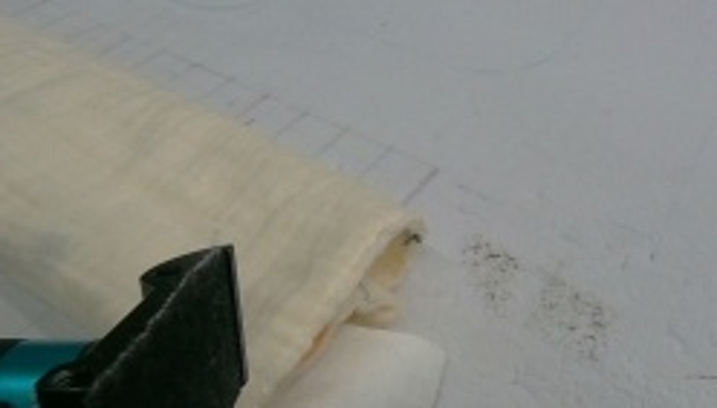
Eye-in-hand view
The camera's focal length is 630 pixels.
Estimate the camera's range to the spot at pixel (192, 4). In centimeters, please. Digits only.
31.0

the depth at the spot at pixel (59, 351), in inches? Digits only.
3.1

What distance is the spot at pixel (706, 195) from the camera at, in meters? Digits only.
0.203

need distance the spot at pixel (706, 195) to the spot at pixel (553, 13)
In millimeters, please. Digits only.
129

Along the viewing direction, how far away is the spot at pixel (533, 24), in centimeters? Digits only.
28.8

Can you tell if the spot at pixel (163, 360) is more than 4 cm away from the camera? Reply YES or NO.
YES

